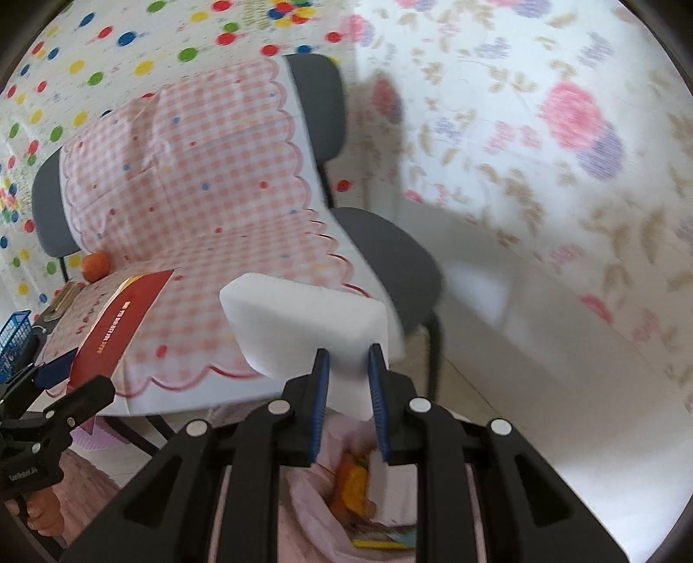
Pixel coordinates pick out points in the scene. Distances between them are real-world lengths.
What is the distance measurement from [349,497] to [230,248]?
1.427 feet

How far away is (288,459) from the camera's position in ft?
0.205

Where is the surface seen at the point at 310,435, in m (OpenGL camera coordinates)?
(-0.010, -0.041, -0.068)

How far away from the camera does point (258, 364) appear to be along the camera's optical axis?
172mm

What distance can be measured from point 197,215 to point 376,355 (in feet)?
1.664

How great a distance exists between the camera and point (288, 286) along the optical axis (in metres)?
0.143

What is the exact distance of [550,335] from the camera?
0.386 meters

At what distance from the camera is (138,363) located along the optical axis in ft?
0.699

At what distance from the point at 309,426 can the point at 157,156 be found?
1.812ft

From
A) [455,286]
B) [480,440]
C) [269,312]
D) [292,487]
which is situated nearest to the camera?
[480,440]

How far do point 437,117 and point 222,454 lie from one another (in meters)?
0.616

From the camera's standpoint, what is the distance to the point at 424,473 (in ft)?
0.172

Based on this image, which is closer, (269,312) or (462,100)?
(269,312)

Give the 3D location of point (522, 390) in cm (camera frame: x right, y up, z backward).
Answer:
(40.4, -22.2, -48.1)

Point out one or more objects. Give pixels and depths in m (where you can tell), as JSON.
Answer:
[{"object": "chair", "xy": [381, 260], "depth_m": 0.312}, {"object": "floor", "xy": [456, 387], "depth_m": 0.668}, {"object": "pink bag", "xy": [312, 498], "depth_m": 0.276}, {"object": "flowered wall", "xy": [563, 152]}, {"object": "white foam block", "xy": [303, 321], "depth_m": 0.122}]

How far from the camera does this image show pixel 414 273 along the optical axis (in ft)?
0.952

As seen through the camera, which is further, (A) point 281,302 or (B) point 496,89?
(B) point 496,89

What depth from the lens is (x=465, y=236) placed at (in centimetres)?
52.8
